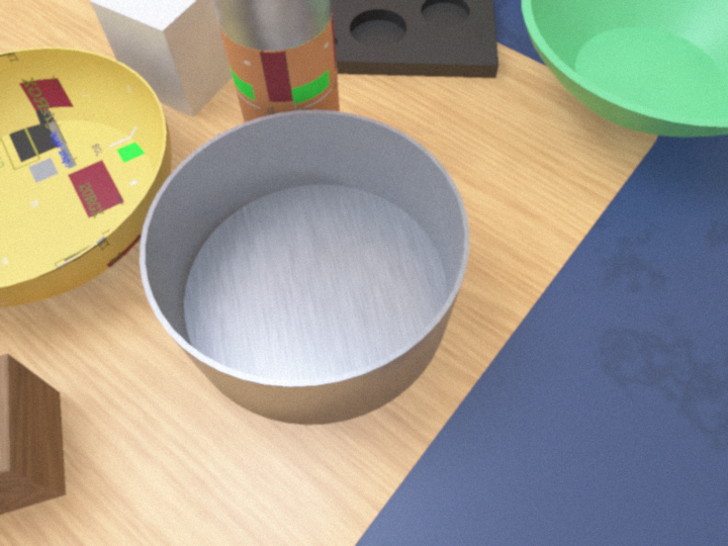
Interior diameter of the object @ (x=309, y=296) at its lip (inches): 4.7
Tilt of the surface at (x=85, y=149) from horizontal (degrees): 0
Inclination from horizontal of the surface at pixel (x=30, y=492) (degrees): 90
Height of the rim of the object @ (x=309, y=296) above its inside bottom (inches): 1.8
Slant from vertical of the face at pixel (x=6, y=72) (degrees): 9
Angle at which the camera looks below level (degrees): 60
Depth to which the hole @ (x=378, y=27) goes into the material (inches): 0.3
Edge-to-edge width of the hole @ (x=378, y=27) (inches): 1.3
